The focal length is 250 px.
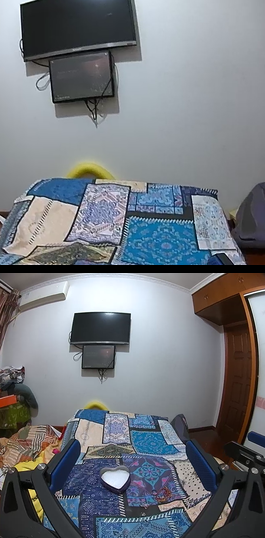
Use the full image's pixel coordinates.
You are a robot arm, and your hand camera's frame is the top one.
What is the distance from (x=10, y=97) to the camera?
1600 mm

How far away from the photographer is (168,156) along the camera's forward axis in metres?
1.615

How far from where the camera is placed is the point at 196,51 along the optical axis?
1530 mm

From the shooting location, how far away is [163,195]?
35.34 inches

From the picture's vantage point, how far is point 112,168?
164.0 centimetres

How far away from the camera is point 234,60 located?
1526 mm

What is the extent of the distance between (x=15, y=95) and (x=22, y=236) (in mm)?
1207

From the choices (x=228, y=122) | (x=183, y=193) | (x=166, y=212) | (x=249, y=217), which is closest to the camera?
(x=166, y=212)

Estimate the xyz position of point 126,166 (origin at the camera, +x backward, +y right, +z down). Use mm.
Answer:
(-1634, -37, 225)

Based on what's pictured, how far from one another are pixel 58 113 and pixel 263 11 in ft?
5.387

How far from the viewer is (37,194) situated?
853 millimetres

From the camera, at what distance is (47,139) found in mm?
1629

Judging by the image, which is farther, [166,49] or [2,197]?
[2,197]

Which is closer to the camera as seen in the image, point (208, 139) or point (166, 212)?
point (166, 212)

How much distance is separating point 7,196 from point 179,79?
1.494m

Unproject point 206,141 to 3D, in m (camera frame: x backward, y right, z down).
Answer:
(-1.594, 0.490, 0.048)

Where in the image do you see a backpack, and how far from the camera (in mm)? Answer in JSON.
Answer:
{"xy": [258, 218], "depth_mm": 1363}

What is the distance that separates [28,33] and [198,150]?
53.09 inches
